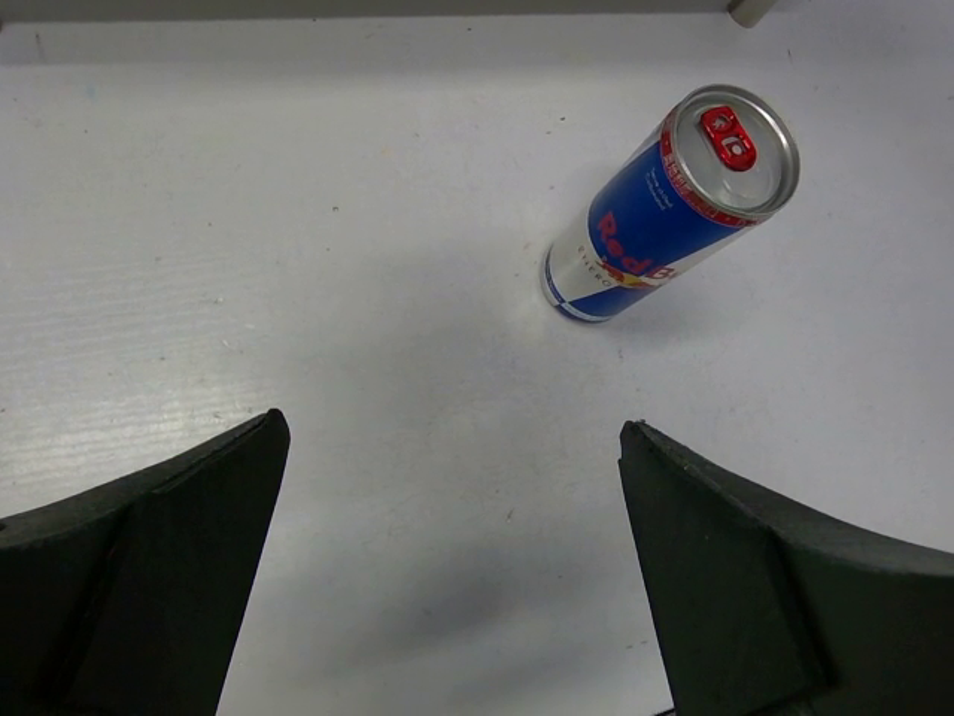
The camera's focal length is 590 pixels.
- How far do the arm's fingertips sit from the can at [671, 209]?
A. 2.3 inches
B. 4.8 inches
- B
